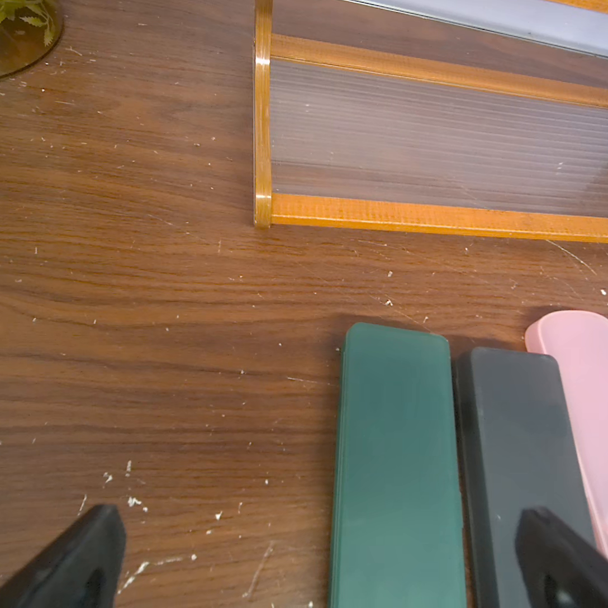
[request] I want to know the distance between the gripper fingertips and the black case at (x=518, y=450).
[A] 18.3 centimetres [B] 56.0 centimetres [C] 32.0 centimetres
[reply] [A] 18.3 centimetres
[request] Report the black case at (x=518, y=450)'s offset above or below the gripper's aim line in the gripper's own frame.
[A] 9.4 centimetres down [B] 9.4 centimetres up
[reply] [A] 9.4 centimetres down
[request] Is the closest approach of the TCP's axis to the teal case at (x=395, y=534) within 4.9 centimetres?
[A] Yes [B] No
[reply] [B] No
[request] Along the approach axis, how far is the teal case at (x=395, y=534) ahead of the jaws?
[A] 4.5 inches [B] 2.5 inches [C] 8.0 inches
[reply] [B] 2.5 inches
